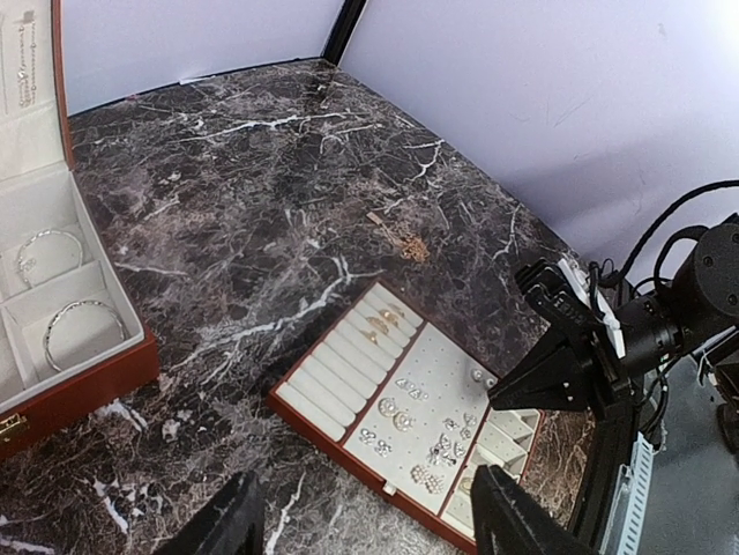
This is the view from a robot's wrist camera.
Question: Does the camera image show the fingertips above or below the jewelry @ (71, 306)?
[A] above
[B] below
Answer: B

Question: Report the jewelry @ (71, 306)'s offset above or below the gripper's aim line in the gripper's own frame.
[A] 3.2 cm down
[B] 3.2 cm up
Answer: A

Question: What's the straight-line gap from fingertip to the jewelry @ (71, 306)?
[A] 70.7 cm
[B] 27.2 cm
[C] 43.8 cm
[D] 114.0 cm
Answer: B

